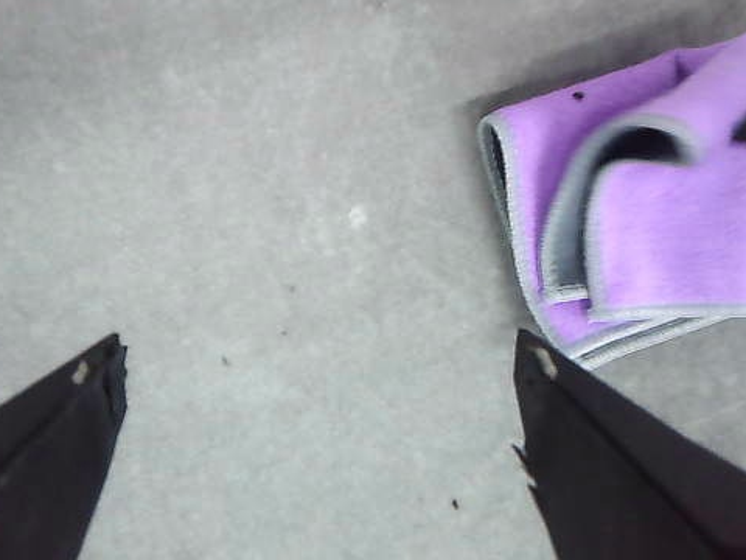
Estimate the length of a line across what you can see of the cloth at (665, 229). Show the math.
Actual span ≈ 12.9 cm
Opposite edges: (621, 71), (694, 328)
Span in pixels = √((694 - 621)² + (328 - 71)²) = 267 px
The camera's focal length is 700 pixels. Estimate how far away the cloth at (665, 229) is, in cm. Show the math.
Depth = focal length · actual span / span in pixels = 700 · 12.9 / 267 = 33.8 cm
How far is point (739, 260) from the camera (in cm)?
32.1
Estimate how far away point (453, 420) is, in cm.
32.8
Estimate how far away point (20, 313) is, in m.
0.30
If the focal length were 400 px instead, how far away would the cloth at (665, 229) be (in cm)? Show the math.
Depth = focal length · actual span / span in pixels = 400 · 12.9 / 267 = 19.3 cm
